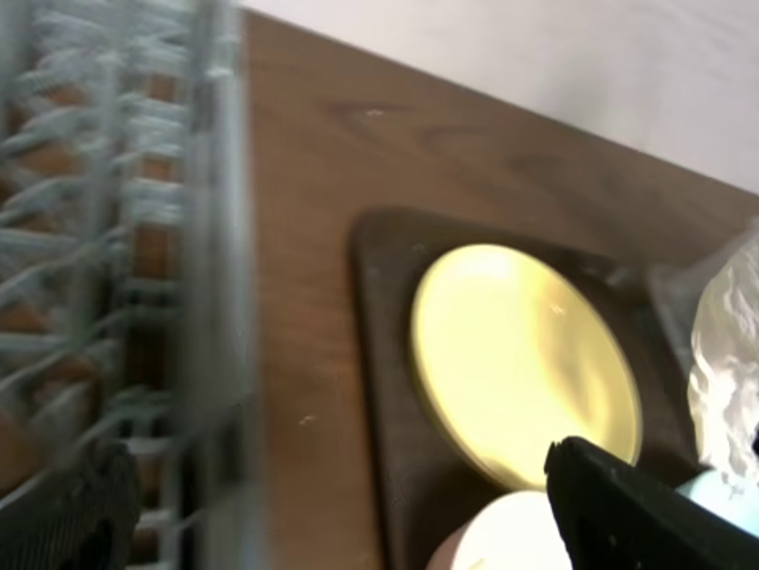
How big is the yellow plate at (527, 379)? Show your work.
Physical size ~ 15.1 cm
Edge pixels: (486, 245), (547, 450)
Size in pixels = sqrt((547 - 486)**2 + (450 - 245)**2) = 214 px
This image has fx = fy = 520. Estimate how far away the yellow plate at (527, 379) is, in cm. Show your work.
Depth = focal length * physical size / size in pixels = 520 * 15.1 / 214 = 36.7 cm
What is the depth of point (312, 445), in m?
0.279
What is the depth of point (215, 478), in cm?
17.7
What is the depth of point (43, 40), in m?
0.318
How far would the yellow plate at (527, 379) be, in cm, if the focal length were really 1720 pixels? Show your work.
Depth = focal length * physical size / size in pixels = 1720 * 15.1 / 214 = 121.4 cm
